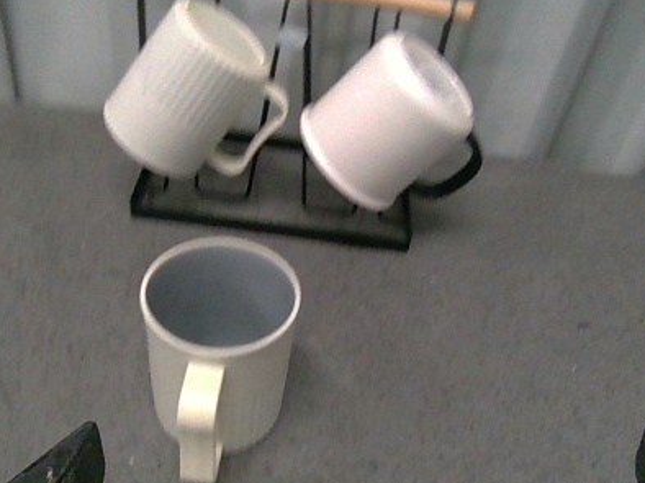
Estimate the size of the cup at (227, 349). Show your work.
Actual size ≈ 12.0 cm
Endpoints: (212, 237), (241, 450)
Size in pixels = √((241 − 212)² + (450 − 237)²) = 215 px
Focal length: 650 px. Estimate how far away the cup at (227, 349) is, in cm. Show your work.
Distance from the camera = focal length × actual size / size in pixels = 650 × 12.0 / 215 = 36.3 cm
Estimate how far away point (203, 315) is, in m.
0.395
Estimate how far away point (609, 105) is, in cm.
65.0
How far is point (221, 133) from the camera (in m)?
0.465
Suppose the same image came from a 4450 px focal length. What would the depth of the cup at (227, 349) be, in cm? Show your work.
Distance from the camera = focal length × actual size / size in pixels = 4450 × 12.0 / 215 = 248.4 cm
